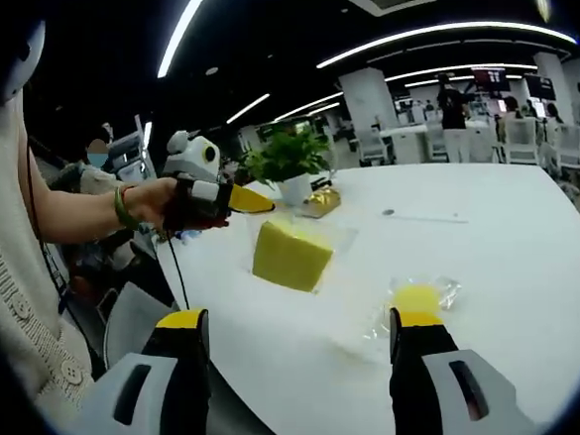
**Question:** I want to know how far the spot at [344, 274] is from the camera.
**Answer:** 16.7 inches

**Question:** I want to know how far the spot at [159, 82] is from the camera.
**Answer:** 101.0 inches

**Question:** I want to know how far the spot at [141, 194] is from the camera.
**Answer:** 9.7 inches

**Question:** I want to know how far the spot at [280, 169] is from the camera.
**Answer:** 34.2 inches

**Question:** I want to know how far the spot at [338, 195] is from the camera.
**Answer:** 31.0 inches

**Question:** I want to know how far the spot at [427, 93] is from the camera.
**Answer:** 152.3 inches

